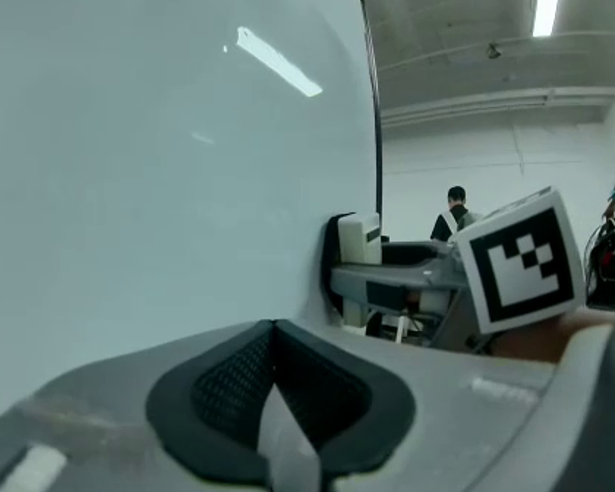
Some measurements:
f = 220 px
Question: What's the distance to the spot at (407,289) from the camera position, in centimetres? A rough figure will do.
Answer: That's 18cm.

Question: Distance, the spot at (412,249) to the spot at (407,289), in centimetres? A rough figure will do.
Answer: Straight line: 8cm.

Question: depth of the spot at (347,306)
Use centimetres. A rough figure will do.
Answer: 24cm from the camera.

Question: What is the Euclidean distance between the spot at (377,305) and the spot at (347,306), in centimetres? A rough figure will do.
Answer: roughly 5cm

